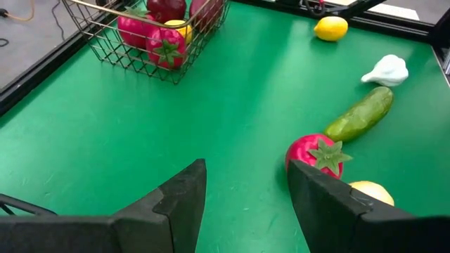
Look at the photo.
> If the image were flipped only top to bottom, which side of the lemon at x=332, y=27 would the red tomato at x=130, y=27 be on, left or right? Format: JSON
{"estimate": "left"}
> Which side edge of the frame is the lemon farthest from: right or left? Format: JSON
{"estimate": "left"}
